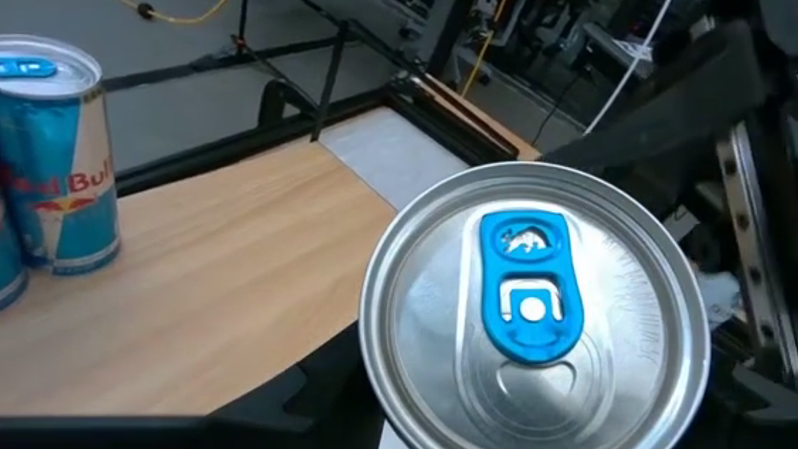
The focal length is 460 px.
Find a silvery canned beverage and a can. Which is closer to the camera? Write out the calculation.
Silvery canned beverage: pixel (7, 269), depth: about 25.1 cm
Can: pixel (533, 325), depth: about 7.3 cm
Compare the depths: 7.3 < 25.1
Answer: can
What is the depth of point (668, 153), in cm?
15.1
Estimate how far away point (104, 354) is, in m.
0.266
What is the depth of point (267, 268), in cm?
35.2
